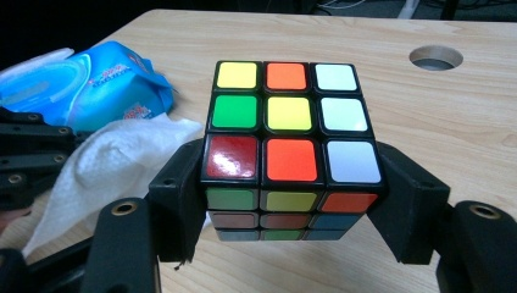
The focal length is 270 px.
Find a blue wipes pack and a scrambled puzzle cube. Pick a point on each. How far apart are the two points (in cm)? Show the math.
Blue wipes pack: at (99, 87), depth ≈ 25.4 cm
Scrambled puzzle cube: at (293, 182), depth ≈ 6.8 cm
Difference across the image ≈ 17.5 cm
Depth difference = 25.4 - 6.8 = 18.6 cm
Straight-line distance = √(difference across the image² + depth difference²) = √(17.5² + 18.6²) = 25.5 cm
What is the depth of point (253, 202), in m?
0.075
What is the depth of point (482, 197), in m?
0.178
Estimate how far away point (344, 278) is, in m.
0.162
